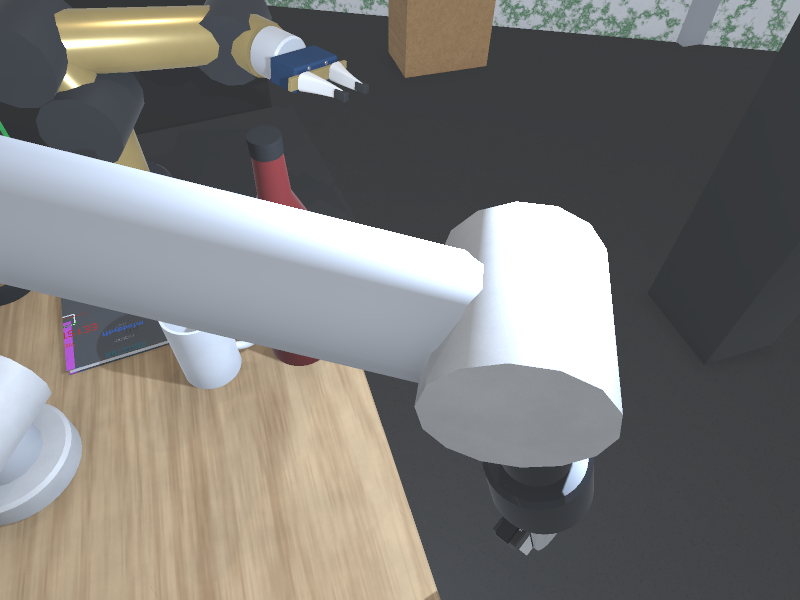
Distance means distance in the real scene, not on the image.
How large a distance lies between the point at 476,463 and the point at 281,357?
0.97 metres

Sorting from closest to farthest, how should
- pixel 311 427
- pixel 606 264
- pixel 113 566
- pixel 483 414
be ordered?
pixel 483 414, pixel 606 264, pixel 113 566, pixel 311 427

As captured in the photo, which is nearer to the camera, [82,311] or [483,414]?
[483,414]

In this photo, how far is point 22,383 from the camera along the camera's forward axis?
53.2 centimetres

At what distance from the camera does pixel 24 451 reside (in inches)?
21.92

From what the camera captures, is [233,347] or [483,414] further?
[233,347]

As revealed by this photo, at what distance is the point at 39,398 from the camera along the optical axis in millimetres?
552

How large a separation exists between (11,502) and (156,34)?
57.5 centimetres

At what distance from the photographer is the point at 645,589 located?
1.33 m

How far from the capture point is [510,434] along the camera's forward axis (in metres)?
0.28

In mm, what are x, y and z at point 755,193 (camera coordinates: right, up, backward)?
(889, 266, -1424)

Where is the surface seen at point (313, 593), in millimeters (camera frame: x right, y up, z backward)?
(-81, -275, -534)

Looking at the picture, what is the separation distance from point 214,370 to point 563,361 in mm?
503

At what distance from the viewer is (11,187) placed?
0.844 feet

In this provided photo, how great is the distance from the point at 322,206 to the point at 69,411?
44.2 centimetres

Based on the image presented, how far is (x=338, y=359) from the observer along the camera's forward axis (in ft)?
0.92

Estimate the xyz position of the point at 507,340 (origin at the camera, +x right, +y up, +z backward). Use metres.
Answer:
(0.045, -0.017, -0.240)

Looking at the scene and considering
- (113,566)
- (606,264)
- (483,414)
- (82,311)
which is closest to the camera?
(483,414)

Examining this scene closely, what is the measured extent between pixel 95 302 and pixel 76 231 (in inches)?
1.55

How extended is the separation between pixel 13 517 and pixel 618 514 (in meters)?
1.32

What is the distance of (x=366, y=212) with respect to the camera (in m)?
2.16

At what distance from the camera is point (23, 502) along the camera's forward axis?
0.55 m
